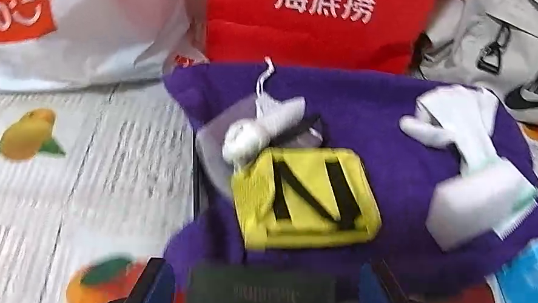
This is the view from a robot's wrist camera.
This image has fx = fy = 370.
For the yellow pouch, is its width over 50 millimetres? Yep
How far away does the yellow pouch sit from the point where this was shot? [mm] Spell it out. Two hundred sixty-one millimetres
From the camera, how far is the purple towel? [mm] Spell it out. Three hundred sixty-three millimetres
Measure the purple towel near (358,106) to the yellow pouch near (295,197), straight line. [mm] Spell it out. One hundred fifty millimetres
